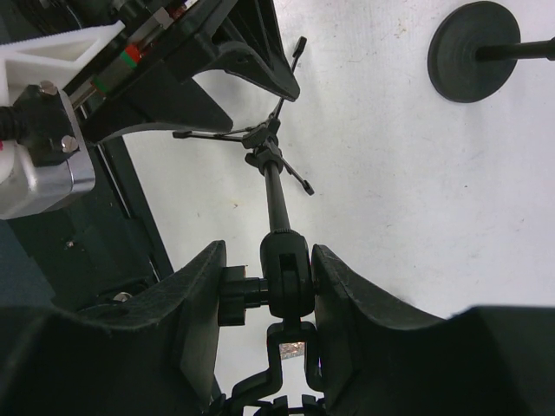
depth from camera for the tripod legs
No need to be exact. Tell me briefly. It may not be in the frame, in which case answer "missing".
26cm from the camera.

